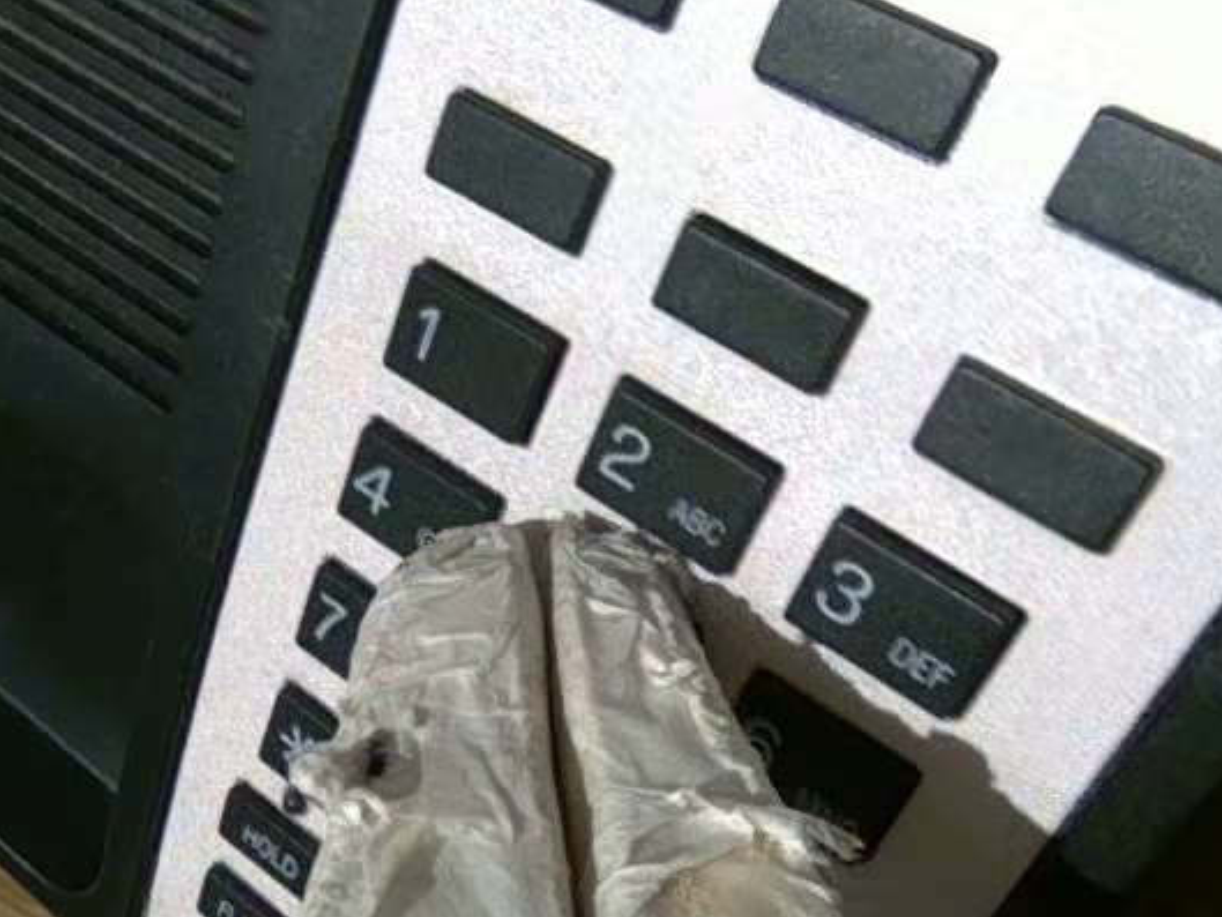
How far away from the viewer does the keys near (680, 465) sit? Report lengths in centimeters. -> 11.2
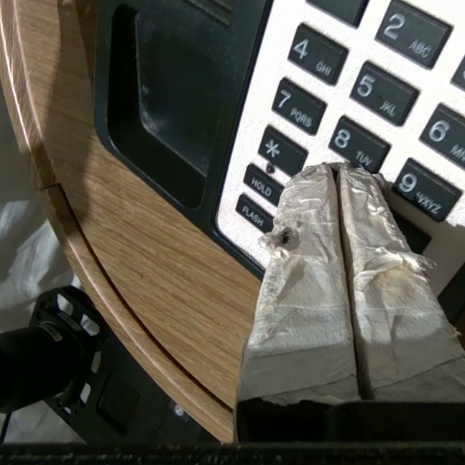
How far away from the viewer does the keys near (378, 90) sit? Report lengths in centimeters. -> 10.8
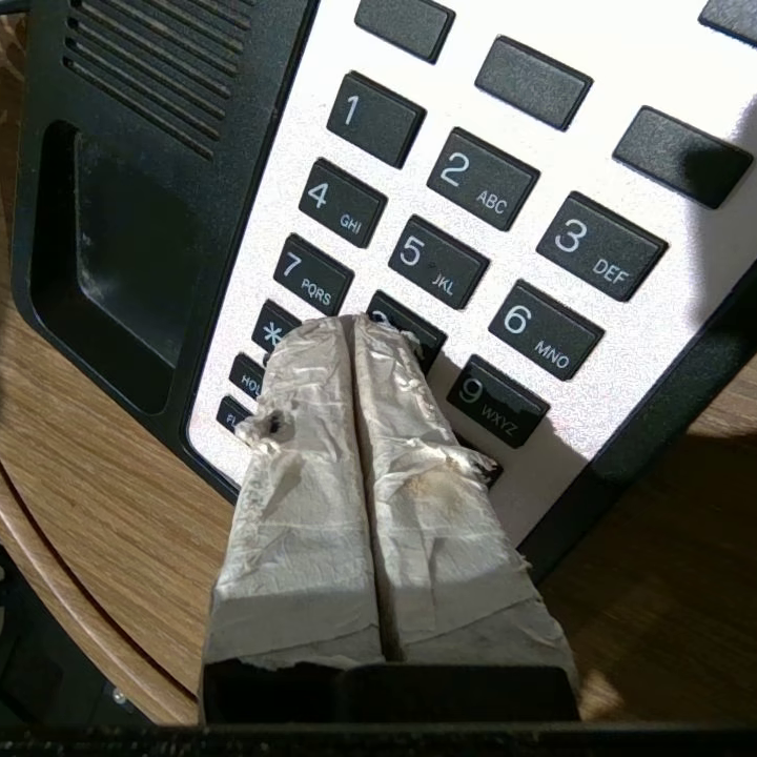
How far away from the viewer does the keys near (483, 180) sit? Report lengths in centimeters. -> 10.0
